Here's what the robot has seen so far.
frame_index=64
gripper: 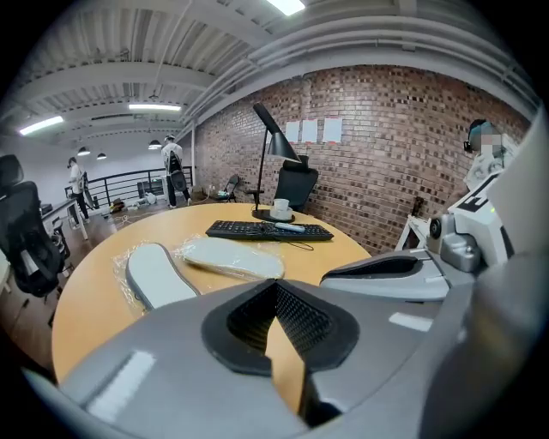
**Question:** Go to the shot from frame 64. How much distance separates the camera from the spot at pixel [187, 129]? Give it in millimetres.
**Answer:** Measured from the camera, the spot at pixel [187, 129] is 3630 mm away.

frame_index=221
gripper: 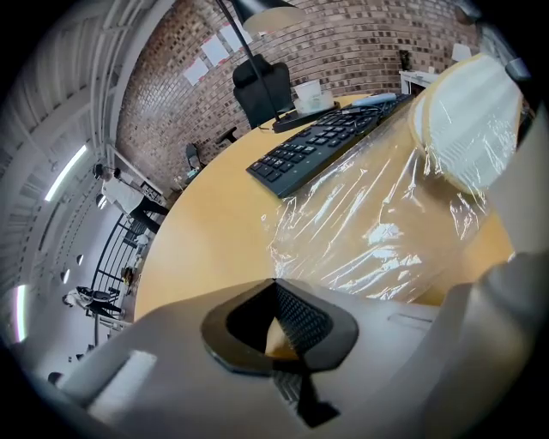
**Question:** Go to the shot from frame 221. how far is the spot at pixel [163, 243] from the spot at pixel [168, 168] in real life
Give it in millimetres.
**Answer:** From the spot at pixel [168, 168] to the spot at pixel [163, 243] it is 3186 mm.

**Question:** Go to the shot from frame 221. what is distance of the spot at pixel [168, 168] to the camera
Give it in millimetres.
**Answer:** The spot at pixel [168, 168] has a depth from the camera of 2375 mm.

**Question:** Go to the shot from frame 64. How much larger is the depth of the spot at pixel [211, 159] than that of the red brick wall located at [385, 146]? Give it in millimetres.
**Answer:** Measured from the camera, the spot at pixel [211, 159] sits behind the red brick wall located at [385, 146] by 2206 mm.

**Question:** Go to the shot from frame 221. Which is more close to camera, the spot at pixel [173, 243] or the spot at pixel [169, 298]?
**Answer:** Of the spot at pixel [173, 243] and the spot at pixel [169, 298], the shallower in depth is the spot at pixel [169, 298].

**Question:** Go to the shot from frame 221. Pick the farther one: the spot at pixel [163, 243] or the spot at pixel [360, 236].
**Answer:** Seen from the camera, of the spot at pixel [163, 243] and the spot at pixel [360, 236] the further one is the spot at pixel [163, 243].

